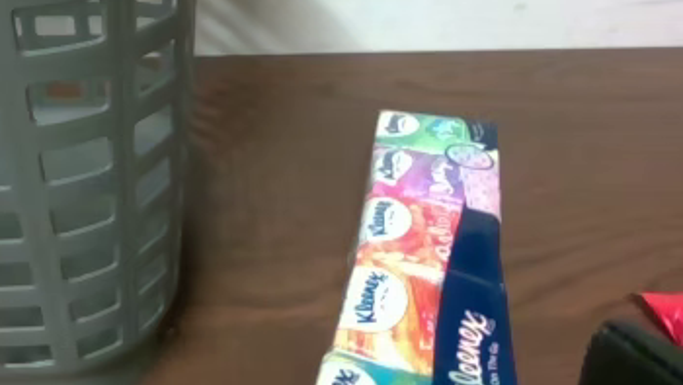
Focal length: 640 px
In the real scene, the spot at pixel <404, 260> and the spot at pixel <340, 200> are separated by 0.141 meters, point to point.
The estimated depth of the spot at pixel <106, 339> from the camera is 0.251 meters.
Measured from the camera, the closer of the spot at pixel <116, 75> and the spot at pixel <404, 260> is the spot at pixel <116, 75>.
Measured point to point, the spot at pixel <106, 339> and the spot at pixel <96, 45> are 0.134 meters apart.
